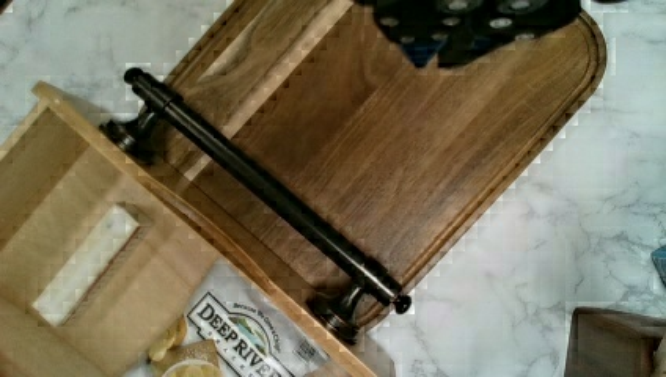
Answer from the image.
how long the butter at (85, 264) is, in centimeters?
11.9
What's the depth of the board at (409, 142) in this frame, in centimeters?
45.2
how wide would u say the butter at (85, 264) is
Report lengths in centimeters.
3.0
